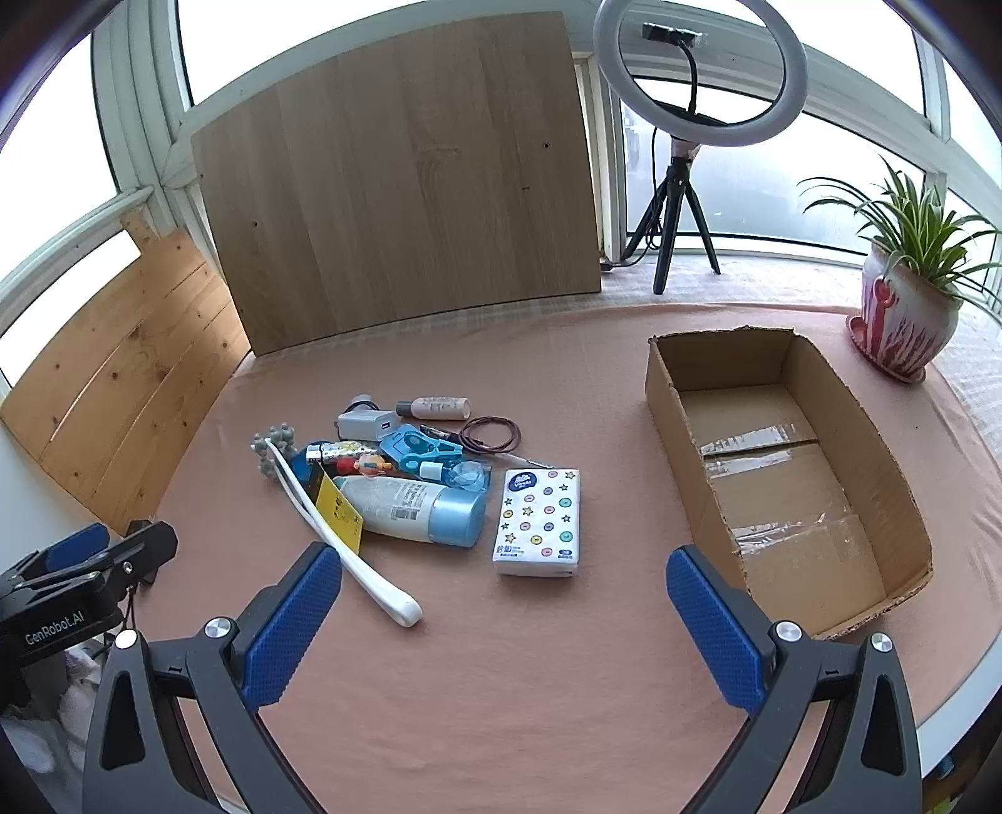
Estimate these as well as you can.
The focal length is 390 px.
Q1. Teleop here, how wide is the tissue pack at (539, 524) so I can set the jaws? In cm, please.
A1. approximately 5.2 cm

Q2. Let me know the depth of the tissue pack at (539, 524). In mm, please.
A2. approximately 245 mm

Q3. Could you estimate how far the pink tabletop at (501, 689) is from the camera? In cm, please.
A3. approximately 20.1 cm

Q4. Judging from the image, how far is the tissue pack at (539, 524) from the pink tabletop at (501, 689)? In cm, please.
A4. approximately 11.1 cm

